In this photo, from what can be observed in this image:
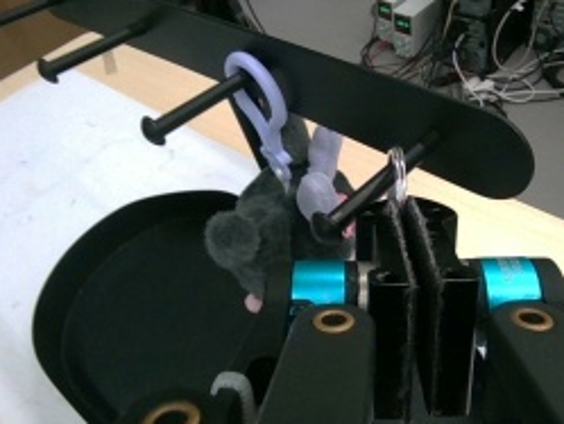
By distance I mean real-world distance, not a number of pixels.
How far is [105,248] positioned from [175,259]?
0.052 meters

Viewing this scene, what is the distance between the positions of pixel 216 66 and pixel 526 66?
1483mm

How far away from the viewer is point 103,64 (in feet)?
2.001

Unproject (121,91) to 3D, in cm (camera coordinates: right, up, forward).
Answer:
(-16.9, 12.9, 56.0)

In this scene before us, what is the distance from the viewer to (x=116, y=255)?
37.5 cm

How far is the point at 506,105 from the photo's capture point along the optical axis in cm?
134.2

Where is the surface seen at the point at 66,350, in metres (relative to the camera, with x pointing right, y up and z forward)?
(-0.134, -0.088, 0.329)

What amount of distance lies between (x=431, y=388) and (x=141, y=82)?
1.786 feet

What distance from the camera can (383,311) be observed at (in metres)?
0.079

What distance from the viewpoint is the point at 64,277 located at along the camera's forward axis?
0.348 m

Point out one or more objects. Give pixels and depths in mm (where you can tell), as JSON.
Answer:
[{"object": "lilac clip", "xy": [257, 94], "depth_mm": 166}, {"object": "silver key ring", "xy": [395, 164]}, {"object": "black peg rack", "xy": [347, 82], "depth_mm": 132}]

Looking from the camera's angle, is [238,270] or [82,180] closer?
[238,270]

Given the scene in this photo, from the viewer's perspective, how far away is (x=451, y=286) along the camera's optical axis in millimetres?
75

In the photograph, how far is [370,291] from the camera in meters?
0.079

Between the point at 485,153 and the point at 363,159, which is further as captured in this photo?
the point at 363,159

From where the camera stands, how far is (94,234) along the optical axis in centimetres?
36.1

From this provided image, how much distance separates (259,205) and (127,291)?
0.203m

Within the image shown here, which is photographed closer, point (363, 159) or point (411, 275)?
point (411, 275)
